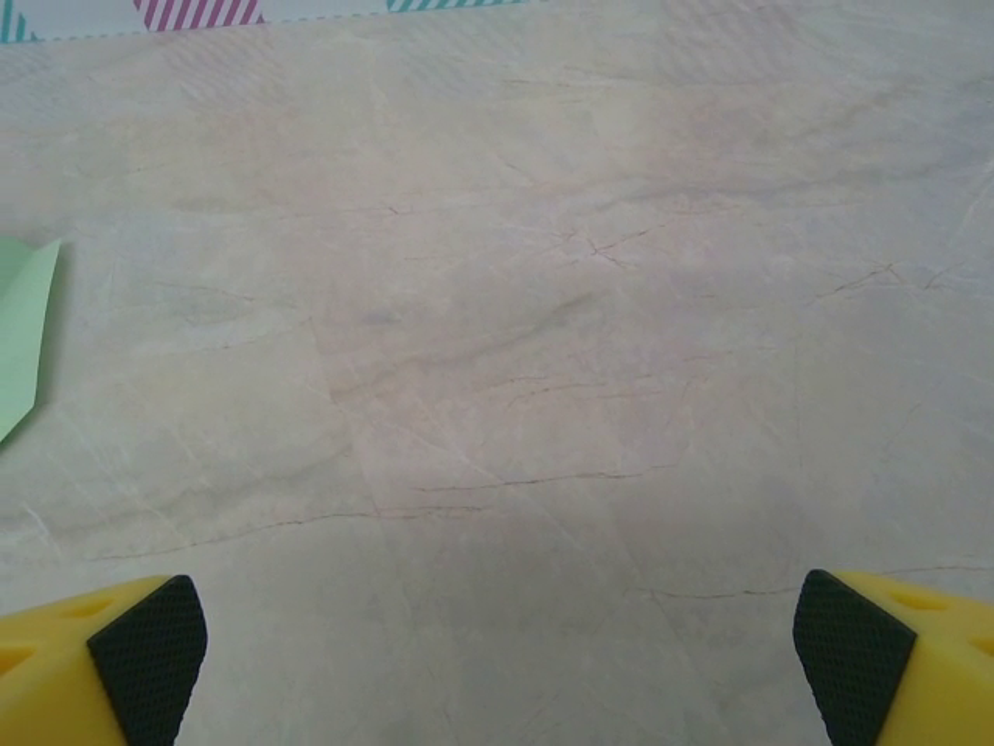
**Question:** Should the end effector go left or right so it's aligned with the green paper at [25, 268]? Tell me briefly.
**Answer:** Should be left.

**Question:** Looking down the gripper's axis, how far ahead of the tips is the green paper? Tell me briefly.
**Answer:** 18.5 cm more.

